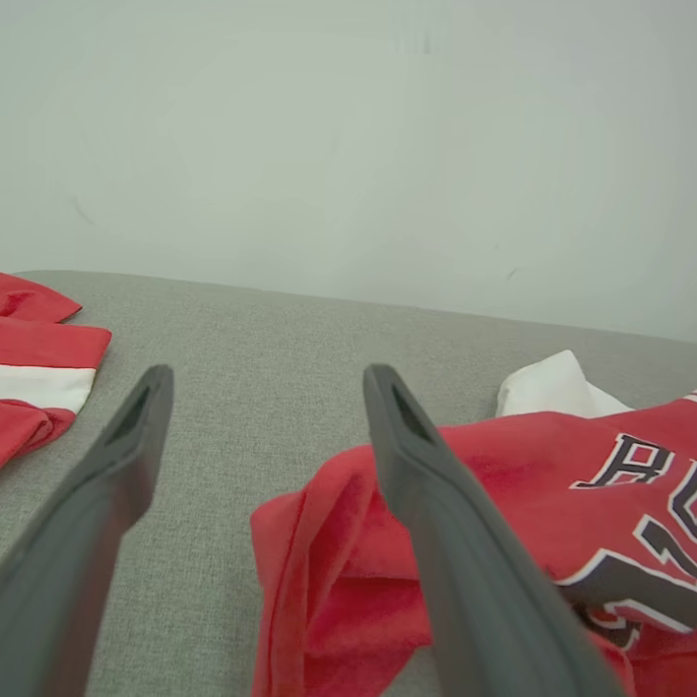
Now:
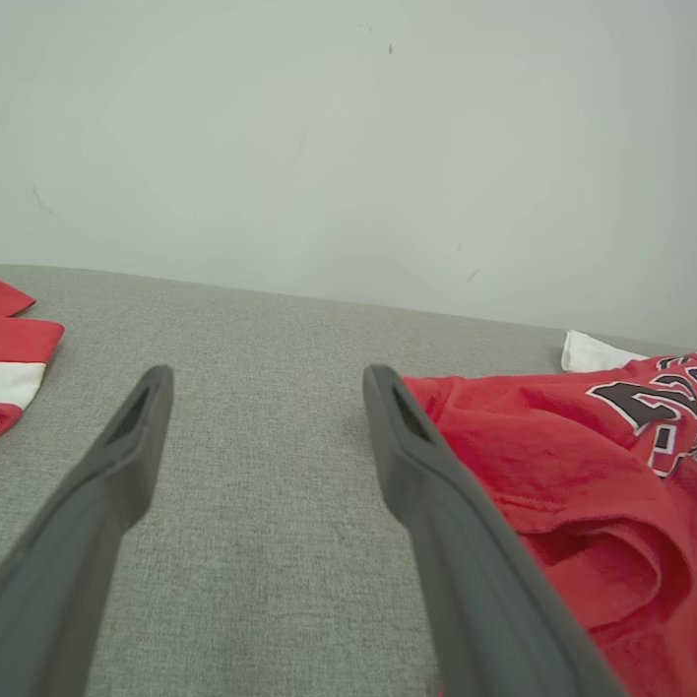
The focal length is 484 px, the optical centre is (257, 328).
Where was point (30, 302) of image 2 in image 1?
[76, 308]
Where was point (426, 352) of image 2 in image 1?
[469, 356]
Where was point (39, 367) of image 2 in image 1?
[90, 373]
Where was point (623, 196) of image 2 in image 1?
[671, 192]
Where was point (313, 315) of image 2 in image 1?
[352, 319]
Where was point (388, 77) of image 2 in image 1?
[425, 76]
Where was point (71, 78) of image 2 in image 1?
[110, 86]
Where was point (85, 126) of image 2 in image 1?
[123, 133]
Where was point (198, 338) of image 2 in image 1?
[239, 342]
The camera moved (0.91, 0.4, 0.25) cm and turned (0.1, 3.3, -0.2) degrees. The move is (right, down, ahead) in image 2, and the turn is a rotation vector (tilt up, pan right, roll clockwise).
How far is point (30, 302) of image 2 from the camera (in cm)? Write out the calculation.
Same point in image 1: (76, 308)
Lens distortion: small
With the camera's turn undone = (76, 308) rotated by (-0.1, -3.3, 0.2) degrees = (44, 308)
Disparity in x = 44 - 30 = 14 px
Pixels from centre = 44 - 257 = -213 px
Depth = (focal length * move right - pixels from centre * move ahead) / disparity = (484 * 0.91 - (-213) * 0.25) / 14 = (440.44 - (-53.25)) / 14 = 493.69 / 14 = 35.3 cm
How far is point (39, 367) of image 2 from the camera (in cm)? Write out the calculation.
Same point in image 1: (90, 373)
Lens distortion: small
With the camera's turn undone = (90, 373) rotated by (-0.1, -3.3, 0.2) degrees = (58, 374)
Disparity in x = 58 - 39 = 19 px
Pixels from centre = 58 - 257 = -199 px
Depth = (focal length * move right - pixels from centre * move ahead) / disparity = (484 * 0.91 - (-199) * 0.25) / 19 = (440.44 - (-49.75)) / 19 = 490.19 / 19 = 25.8 cm
